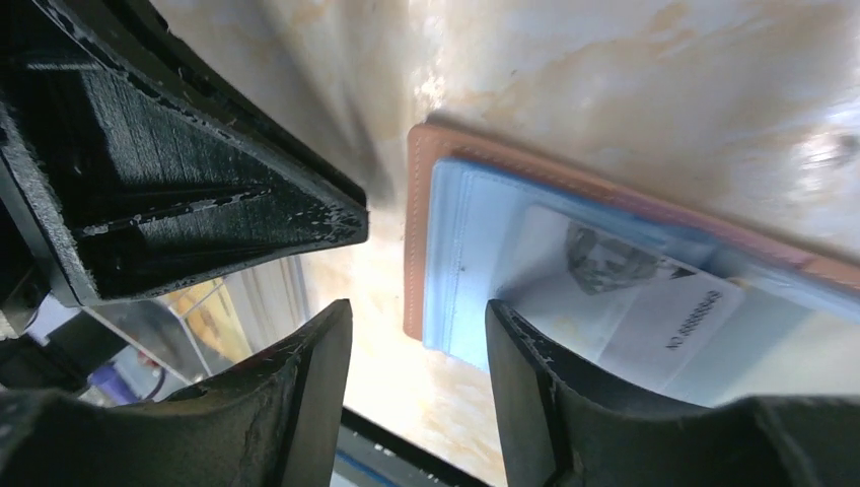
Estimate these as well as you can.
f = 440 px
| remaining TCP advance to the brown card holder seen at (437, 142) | 1in. |
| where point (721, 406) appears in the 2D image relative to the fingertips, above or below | Below. |
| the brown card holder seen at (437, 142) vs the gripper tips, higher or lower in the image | Higher. |
